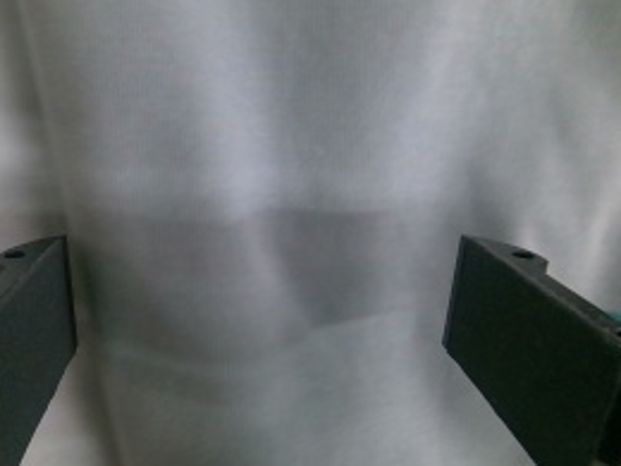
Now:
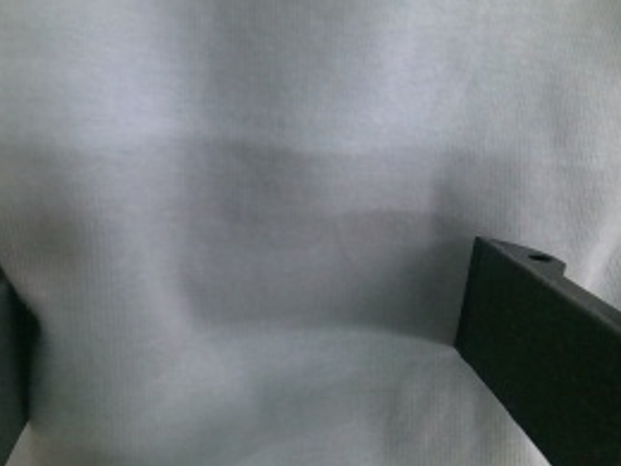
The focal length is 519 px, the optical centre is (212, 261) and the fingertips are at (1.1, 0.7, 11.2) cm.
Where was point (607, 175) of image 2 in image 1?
[601, 161]
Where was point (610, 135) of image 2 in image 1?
[599, 128]
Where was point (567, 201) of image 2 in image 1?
[572, 182]
